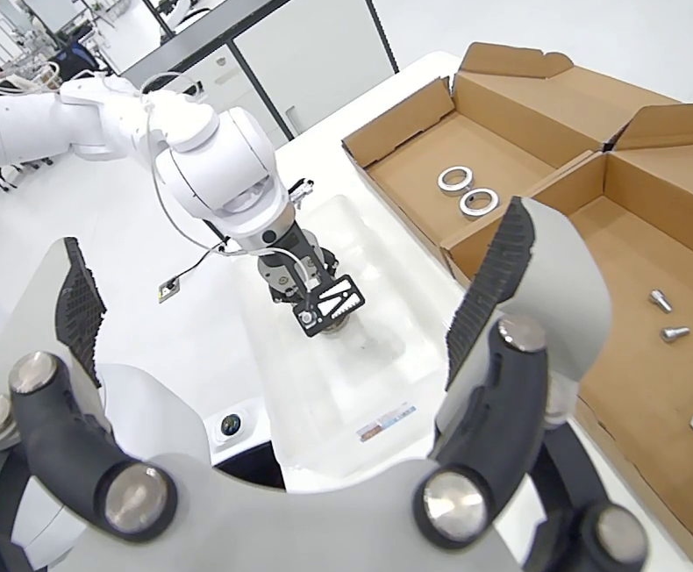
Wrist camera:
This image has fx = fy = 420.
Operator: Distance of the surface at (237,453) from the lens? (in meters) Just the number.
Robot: 0.565
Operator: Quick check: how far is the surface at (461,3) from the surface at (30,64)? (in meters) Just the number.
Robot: 4.066
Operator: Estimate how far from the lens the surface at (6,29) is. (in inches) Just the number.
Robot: 159.3
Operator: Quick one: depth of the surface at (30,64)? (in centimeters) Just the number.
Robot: 354.2
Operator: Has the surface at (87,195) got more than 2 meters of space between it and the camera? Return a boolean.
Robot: True
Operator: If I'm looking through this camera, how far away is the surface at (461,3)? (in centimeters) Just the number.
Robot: 247.1
